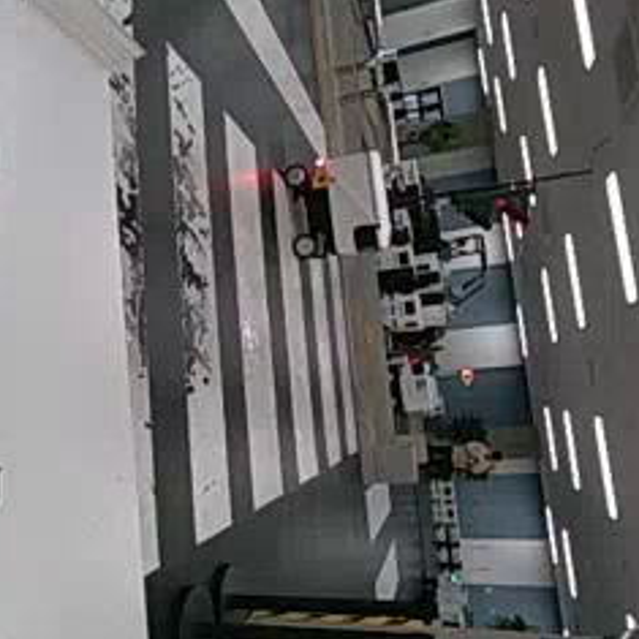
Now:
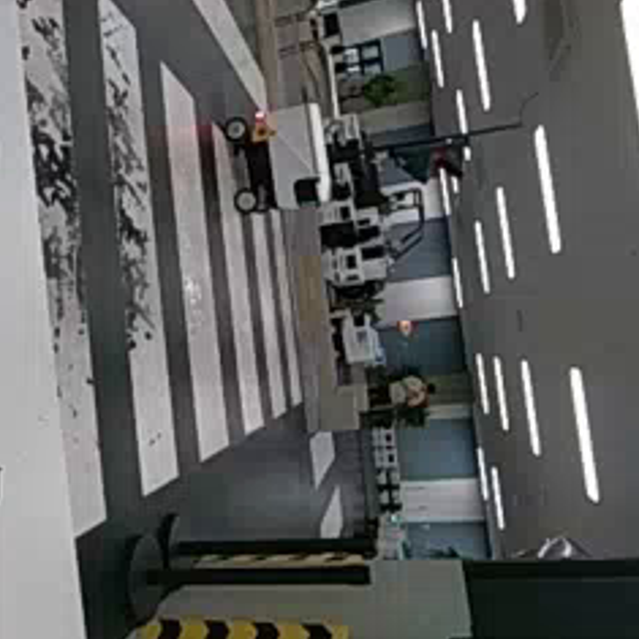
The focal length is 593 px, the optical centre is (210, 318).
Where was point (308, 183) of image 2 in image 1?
[368, 229]
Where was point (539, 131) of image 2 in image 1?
[612, 177]
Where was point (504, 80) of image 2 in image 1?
[571, 124]
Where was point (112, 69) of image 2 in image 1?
[179, 120]
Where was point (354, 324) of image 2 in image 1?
[413, 372]
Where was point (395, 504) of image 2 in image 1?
[455, 563]
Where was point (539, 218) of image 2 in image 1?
[612, 266]
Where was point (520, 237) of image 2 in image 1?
[591, 286]
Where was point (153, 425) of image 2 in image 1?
[208, 471]
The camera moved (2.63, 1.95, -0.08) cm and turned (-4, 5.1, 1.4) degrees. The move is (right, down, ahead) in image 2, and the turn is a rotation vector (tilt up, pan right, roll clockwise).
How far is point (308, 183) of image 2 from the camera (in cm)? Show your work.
Same point in image 1: (368, 229)
Lens distortion: small
With the camera's turn undone = (368, 229) rotated by (4, -5.1, -1.4) degrees = (312, 185)
Parallax in x = 312 - 308 = 4 px, too small to triangulate
Depth ~ 440.8 cm
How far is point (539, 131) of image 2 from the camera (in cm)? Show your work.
Same point in image 1: (612, 177)
Lens distortion: small
With the camera's turn undone = (612, 177) rotated by (4, -5.1, -1.4) degrees = (542, 132)
Parallax in x = 542 - 539 = 3 px, too small to triangulate
Depth ~ 587.4 cm
